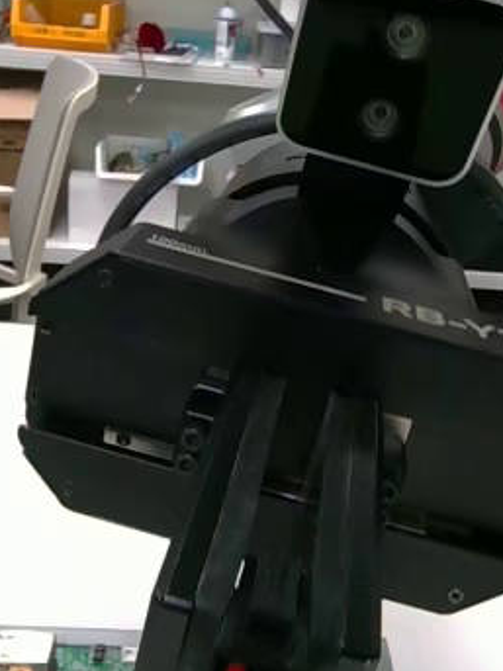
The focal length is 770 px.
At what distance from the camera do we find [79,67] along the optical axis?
51.99 inches

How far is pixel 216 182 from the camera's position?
108.45 inches

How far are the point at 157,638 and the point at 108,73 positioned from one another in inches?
98.79

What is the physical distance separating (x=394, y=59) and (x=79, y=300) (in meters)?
0.08

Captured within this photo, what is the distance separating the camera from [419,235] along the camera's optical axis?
0.21 m

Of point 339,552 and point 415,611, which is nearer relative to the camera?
point 339,552

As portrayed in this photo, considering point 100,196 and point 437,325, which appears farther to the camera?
point 100,196

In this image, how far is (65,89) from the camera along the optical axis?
4.088ft

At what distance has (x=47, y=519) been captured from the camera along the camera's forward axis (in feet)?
2.13

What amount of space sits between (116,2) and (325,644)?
276.3cm

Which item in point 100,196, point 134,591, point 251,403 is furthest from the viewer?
point 100,196

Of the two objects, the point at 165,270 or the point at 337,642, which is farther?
the point at 165,270

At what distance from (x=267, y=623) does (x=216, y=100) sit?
2.76 metres

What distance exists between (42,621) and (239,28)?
2.45m

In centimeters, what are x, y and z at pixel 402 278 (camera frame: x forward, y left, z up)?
(18.2, -3.6, 1.4)

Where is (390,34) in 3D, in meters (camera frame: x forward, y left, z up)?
(0.146, -0.027, 0.059)

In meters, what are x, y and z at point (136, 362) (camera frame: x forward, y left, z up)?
(0.169, 0.025, -0.006)

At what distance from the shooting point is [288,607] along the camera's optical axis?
107mm

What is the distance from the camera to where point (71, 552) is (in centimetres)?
61.9

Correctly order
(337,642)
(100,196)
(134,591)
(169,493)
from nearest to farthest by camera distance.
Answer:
(337,642), (169,493), (134,591), (100,196)

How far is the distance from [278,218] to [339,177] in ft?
0.06

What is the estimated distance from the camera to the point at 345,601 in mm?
108

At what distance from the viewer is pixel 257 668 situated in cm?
10.3
